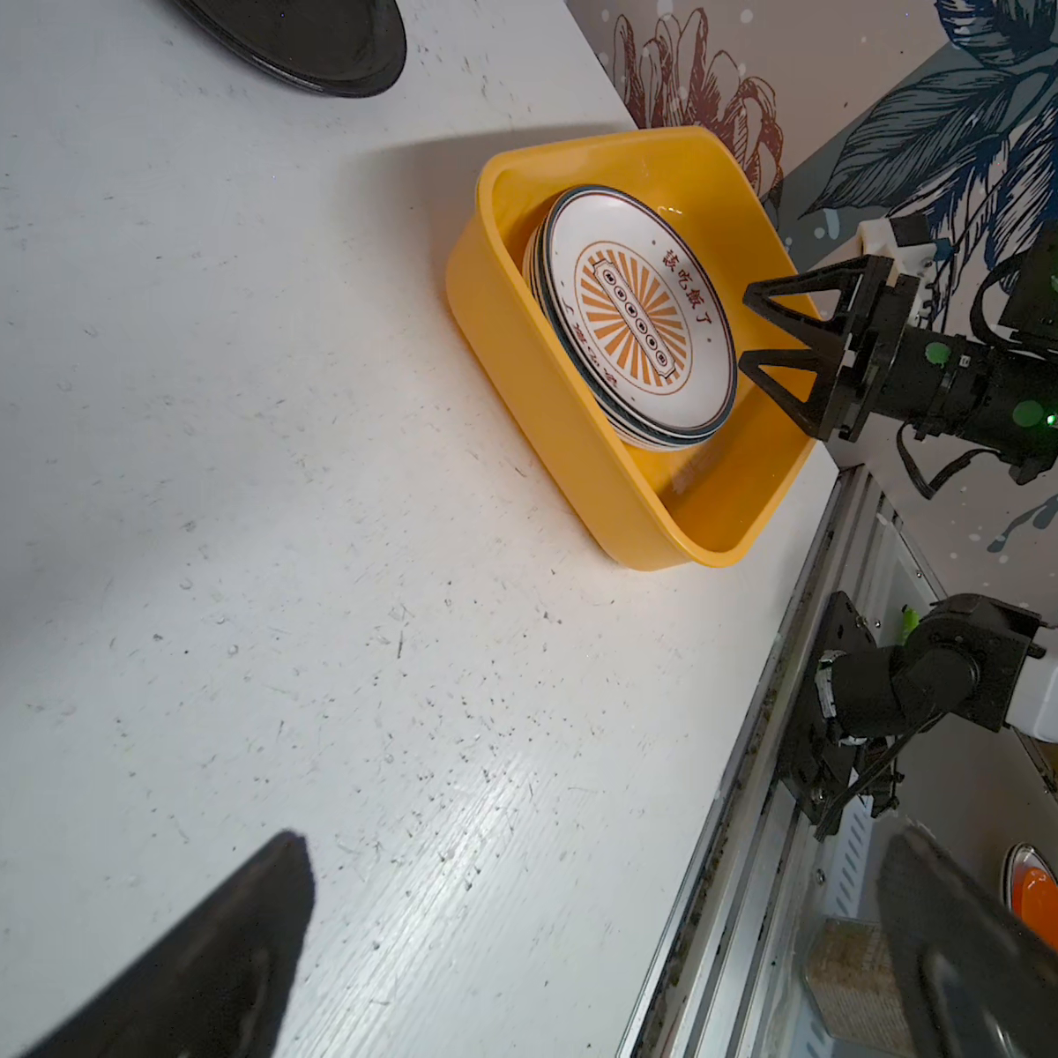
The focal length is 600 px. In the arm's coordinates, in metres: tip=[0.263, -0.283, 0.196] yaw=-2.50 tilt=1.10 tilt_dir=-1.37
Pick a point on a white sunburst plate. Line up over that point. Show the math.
White sunburst plate: pixel (636, 302)
Going straight down, the gripper lands at: (270, 853)
Offset right in the picture ≈ 0.159 m
Offset up in the picture ≈ 0.321 m
Picture right, in the arm's axes = (cos(yaw), sin(yaw)) = (cos(-2.50), sin(-2.50)) = (-0.801, -0.598)
Picture up, in the arm's axes = (-sin(yaw), cos(yaw)) = (0.598, -0.801)
Move = offset right × picture right + offset up × picture up = 0.159 × (-0.801, -0.598) + 0.321 × (0.598, -0.801) = (0.065, -0.352) m
Target = tip + move = (0.263, -0.283) + (0.065, -0.352) = (0.328, -0.635) m
Length of the move = √(0.065² + (-0.352)²) = 0.358 m
Lined up already (within 0.02 m)? 0.358 ≥ 0.02, so no
